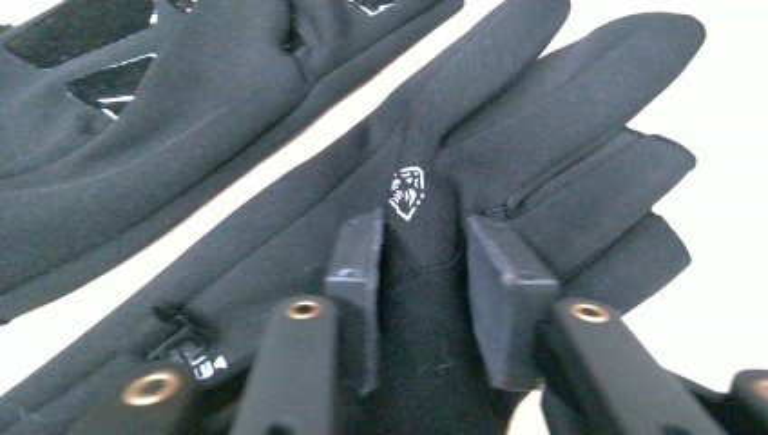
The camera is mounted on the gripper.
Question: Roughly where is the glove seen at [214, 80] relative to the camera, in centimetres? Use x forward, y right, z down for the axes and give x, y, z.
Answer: (10.5, -4.5, -3.7)

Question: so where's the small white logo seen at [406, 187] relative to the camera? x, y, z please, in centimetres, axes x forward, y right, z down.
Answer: (9.9, 0.6, -0.7)

